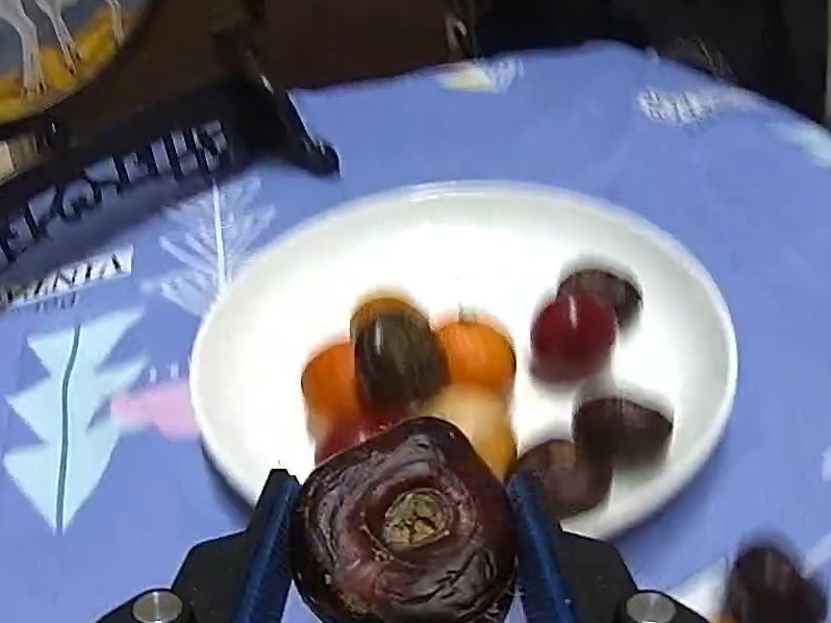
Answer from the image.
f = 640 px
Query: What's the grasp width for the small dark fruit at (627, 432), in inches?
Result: 1.0 in
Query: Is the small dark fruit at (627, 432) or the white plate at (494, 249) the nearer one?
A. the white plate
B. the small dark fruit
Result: B. the small dark fruit
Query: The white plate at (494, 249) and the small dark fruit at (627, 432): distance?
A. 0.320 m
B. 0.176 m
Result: B. 0.176 m
